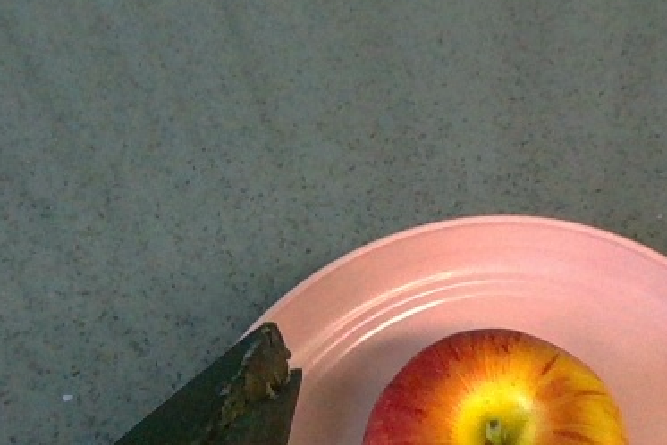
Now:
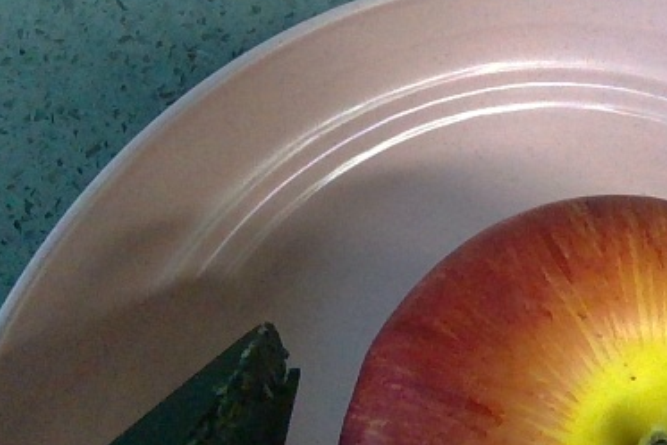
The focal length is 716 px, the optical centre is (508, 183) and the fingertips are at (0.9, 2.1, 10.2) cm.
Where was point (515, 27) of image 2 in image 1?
[458, 252]
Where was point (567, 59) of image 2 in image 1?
[489, 267]
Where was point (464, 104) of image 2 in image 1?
[431, 297]
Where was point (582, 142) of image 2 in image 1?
[499, 312]
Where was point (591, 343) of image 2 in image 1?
[466, 385]
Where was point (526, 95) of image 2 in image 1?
[467, 289]
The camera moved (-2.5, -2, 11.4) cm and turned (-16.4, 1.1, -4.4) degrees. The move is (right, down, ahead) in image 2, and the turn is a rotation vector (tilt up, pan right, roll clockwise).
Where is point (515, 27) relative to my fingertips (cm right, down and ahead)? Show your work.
Match in image 1: (458, 252)
Lens distortion: small
Without the rotation = (458, 252) rotated by (16.4, -1.1, 4.4) degrees = (446, 41)
Parallax in x = 446 - 515 = -69 px
Pixels from centre = 446 - 508 = -62 px
Depth = (focal length * move right - pixels from centre * move ahead) / parallax = (716 * (-2.5) - (-62) * 11.4) / (-69) = (-1790 - (-706.8)) / (-69) = -1083.2 / (-69) = 15.7 cm
Right of the camera = (x - centre x) * depth / focal length = (515 - 508) * 15.7 / 716 = 0.2 cm
Down from the camera = (y - centre y) * depth / focal length = (27 - 183) * 15.7 / 716 = -3.4 cm
From the fingertips = (right, down, depth) - fingertips = (0.2, -3.4, 15.7) - (0.9, 2.1, 10.2) = (-0.7, -5.5, 5.5) cm
Would the fingertips close on that exact spot? no
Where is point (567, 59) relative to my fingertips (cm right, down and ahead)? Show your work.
Match in image 1: (489, 267)
Lens distortion: small
Without the rotation = (489, 267) rotated by (16.4, -1.1, 4.4) degrees = (476, 58)
Parallax in x = 476 - 567 = -91 px
Pixels from centre = 476 - 508 = -32 px
Depth = (focal length * move right - pixels from centre * move ahead) / parallax = (716 * (-2.5) - (-32) * 11.4) / (-91) = (-1790 - (-364.8)) / (-91) = -1425.2 / (-91) = 15.7 cm
Right of the camera = (x - centre x) * depth / focal length = (567 - 508) * 15.7 / 716 = 1.3 cm
Down from the camera = (y - centre y) * depth / focal length = (59 - 183) * 15.7 / 716 = -2.7 cm
From the fingertips = (right, down, depth) - fingertips = (1.3, -2.7, 15.7) - (0.9, 2.1, 10.2) = (0.4, -4.8, 5.5) cm
Would the fingertips close on that exact spot? no
